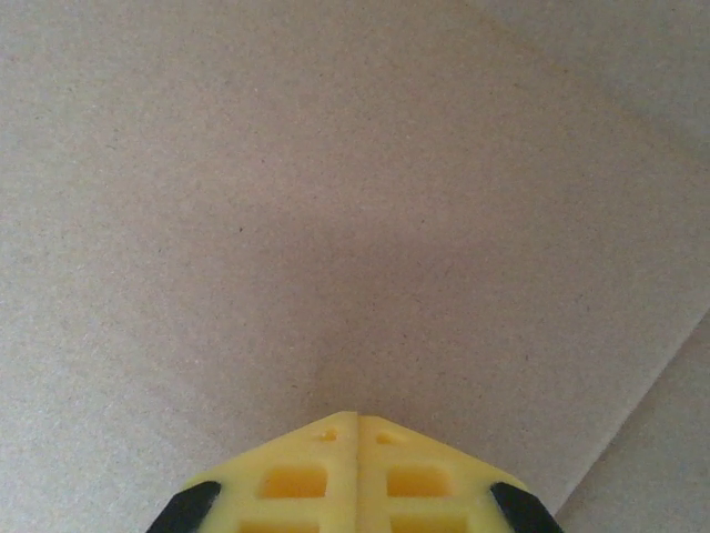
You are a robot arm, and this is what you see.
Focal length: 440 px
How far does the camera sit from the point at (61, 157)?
0.101 meters
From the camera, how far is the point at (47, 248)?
0.101 meters
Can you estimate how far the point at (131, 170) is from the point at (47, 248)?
0.027 meters
